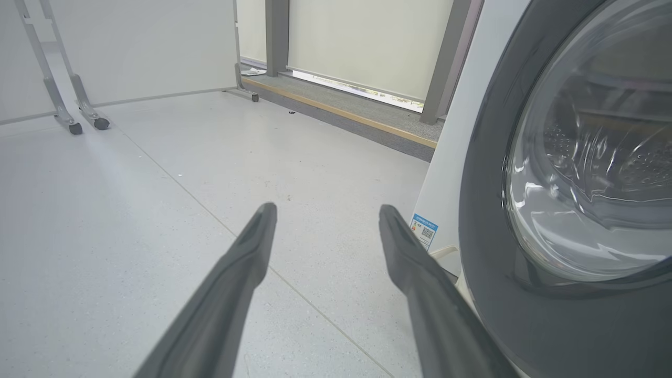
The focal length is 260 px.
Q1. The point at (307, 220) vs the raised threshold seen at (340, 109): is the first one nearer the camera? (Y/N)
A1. Y

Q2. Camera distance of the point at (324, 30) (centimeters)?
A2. 179.4 centimeters

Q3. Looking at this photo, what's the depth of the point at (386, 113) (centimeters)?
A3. 159.8 centimeters

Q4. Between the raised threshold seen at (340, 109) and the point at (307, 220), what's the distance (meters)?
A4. 0.953 meters

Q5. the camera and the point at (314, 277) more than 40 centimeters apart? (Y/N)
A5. Y

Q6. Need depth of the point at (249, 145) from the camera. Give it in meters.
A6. 1.331 meters

